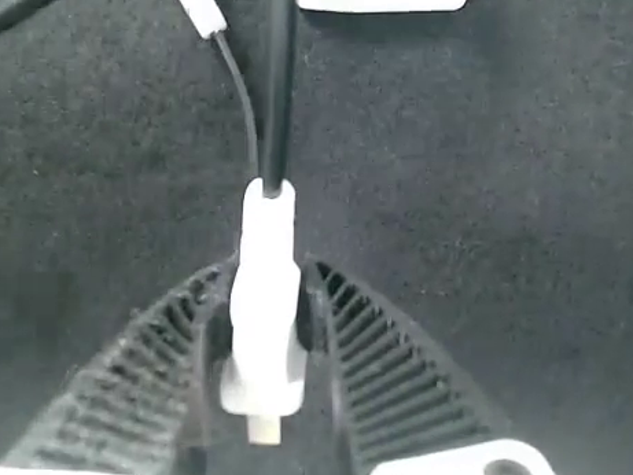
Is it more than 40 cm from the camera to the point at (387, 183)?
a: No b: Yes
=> a
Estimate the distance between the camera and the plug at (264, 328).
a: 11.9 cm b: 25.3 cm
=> a
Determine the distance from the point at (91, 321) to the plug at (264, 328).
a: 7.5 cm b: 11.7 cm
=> a
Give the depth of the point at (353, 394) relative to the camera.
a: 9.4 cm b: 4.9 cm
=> a
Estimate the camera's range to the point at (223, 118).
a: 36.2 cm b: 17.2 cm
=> b
